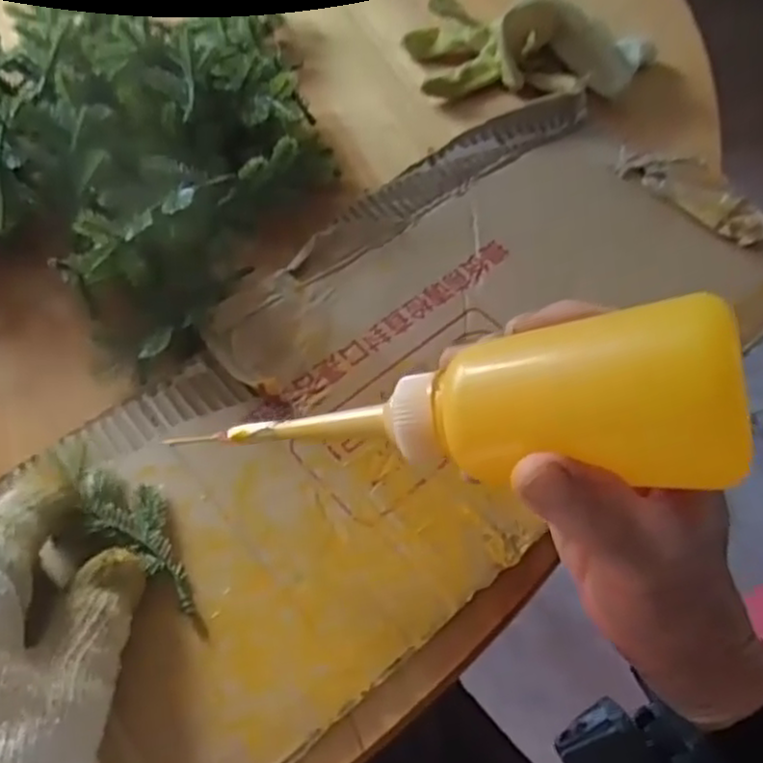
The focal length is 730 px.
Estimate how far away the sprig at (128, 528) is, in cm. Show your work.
Endpoints: (60, 444), (205, 638)
Actual size ≈ 9.9 cm
Size in the image = √((205 − 60)² + (638 − 444)²) = 242 px
Distance from the camera = focal length × actual size ÷ size in the image = 730 × 9.9 ÷ 242 = 29.9 cm
